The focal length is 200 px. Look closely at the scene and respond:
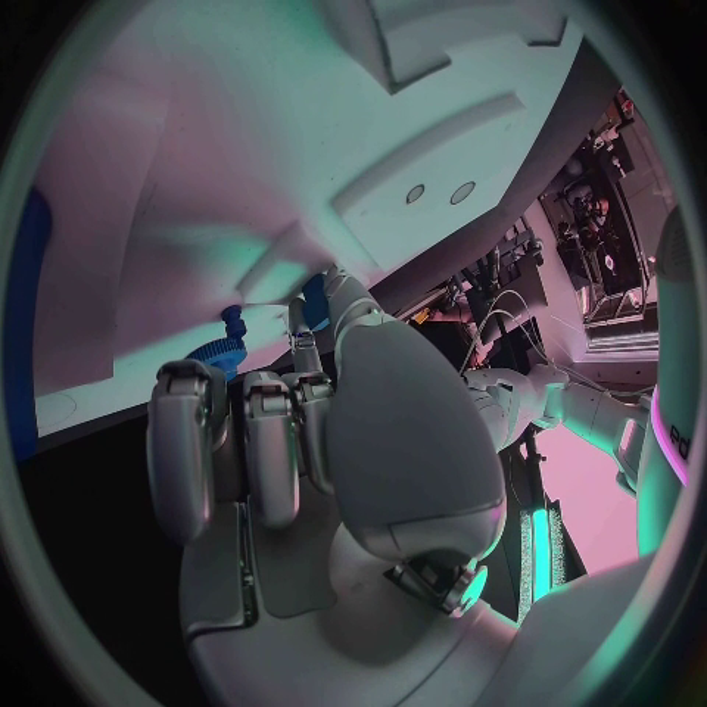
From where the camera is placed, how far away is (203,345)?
130 millimetres

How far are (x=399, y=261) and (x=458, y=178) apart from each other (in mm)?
99

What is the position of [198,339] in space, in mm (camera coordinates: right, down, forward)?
(-108, -8, 119)

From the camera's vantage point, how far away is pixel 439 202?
111mm

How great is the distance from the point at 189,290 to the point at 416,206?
132mm

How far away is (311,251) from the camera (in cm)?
9.9

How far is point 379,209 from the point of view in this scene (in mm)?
94

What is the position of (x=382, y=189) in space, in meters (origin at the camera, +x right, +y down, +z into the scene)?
(0.016, -0.061, 0.080)

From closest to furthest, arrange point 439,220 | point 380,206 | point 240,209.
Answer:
point 240,209 → point 380,206 → point 439,220

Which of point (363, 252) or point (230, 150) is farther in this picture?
point (363, 252)

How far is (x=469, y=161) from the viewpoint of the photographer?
8.0 cm

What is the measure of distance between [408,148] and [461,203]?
87 mm

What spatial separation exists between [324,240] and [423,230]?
9.2 centimetres

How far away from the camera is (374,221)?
10.2cm

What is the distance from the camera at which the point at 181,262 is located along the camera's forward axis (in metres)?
0.06

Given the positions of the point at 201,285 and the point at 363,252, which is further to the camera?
the point at 363,252

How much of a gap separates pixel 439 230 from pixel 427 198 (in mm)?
74

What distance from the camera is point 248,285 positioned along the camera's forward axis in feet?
0.32

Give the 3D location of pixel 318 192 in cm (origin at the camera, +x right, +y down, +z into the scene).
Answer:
(-1.3, -5.6, 7.5)

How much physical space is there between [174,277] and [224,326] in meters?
0.07

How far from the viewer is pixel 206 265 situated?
0.237 ft

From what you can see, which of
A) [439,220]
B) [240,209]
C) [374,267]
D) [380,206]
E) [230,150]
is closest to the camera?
[230,150]

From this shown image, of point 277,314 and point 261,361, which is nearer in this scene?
point 277,314
